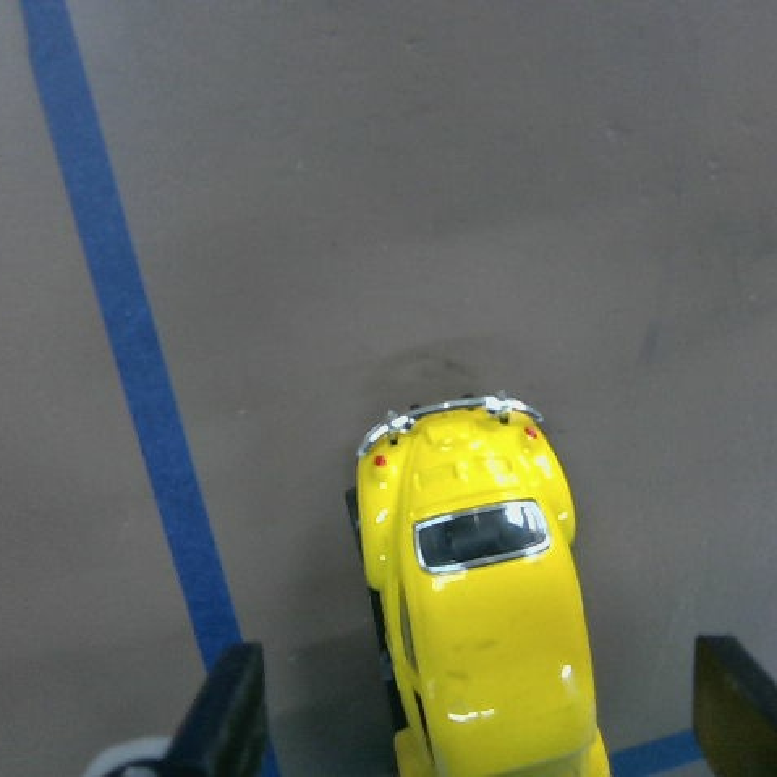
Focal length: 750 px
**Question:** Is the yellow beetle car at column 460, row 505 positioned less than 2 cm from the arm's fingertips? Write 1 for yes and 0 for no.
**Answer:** 0

